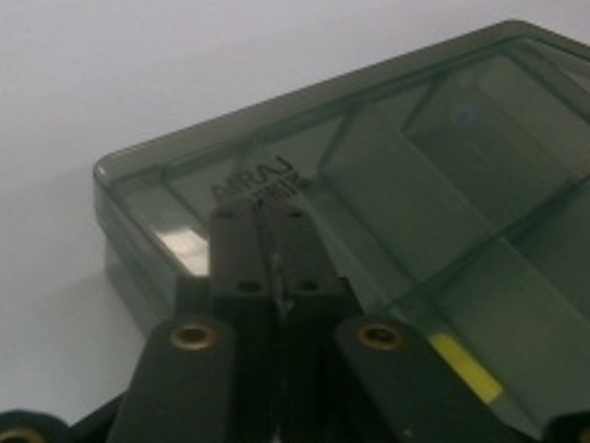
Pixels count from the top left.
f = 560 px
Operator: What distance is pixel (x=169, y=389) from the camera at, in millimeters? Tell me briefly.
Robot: From the lens, pixel (x=169, y=389) is about 60 millimeters away.
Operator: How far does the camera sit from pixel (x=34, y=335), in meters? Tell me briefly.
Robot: The distance between the lens and pixel (x=34, y=335) is 0.15 meters.
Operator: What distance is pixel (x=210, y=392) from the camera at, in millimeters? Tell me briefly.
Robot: From the viewpoint of this photo, pixel (x=210, y=392) is 60 millimeters away.
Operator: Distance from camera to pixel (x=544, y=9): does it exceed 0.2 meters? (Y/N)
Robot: Y
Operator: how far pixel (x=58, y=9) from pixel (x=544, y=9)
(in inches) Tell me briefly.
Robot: The distance of pixel (x=58, y=9) from pixel (x=544, y=9) is about 11 inches.
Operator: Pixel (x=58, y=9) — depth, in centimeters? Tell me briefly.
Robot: Pixel (x=58, y=9) has a depth from the camera of 24 centimeters.
